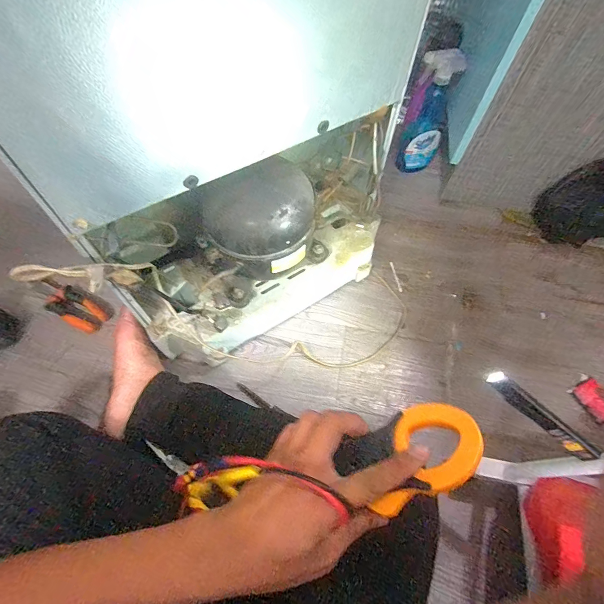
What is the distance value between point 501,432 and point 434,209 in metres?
0.484

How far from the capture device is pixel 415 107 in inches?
30.90

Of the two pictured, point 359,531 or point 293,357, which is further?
point 293,357

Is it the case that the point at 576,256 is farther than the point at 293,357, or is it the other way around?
the point at 576,256

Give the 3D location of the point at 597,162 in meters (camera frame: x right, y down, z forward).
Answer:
(0.575, -0.271, 0.695)

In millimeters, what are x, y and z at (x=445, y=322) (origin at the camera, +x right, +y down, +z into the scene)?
(275, 39, 684)

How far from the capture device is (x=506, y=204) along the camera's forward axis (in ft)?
2.655

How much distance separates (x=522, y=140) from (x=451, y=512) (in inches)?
26.81

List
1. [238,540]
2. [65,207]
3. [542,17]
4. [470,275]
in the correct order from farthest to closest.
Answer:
[470,275], [542,17], [65,207], [238,540]

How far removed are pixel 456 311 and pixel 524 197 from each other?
1.074ft

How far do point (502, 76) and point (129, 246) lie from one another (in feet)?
2.205

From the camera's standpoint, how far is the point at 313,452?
28.3cm

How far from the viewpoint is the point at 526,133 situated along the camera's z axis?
2.246 ft

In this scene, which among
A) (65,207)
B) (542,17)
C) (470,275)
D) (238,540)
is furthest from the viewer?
(470,275)

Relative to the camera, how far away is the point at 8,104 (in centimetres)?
27.6

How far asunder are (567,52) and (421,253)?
0.389m

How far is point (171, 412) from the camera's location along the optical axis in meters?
0.542

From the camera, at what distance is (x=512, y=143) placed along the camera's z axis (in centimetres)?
70.3

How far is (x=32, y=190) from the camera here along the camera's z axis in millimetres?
324

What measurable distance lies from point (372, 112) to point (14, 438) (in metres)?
0.657

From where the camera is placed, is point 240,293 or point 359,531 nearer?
point 359,531

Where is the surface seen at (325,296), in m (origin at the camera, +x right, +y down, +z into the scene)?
(0.045, -0.011, 0.688)

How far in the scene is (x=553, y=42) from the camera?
21.81 inches
